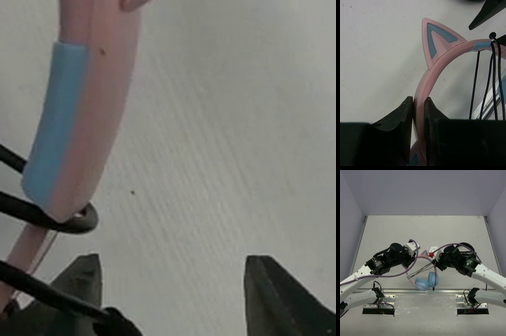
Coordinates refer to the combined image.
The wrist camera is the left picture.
In camera coordinates, the surface at (195, 66) has a depth of 13.0 inches.
The surface at (248, 148) and the surface at (164, 219) sit about 2.2 inches from each other.
The camera sees the surface at (319, 266) at a depth of 13.2 inches.
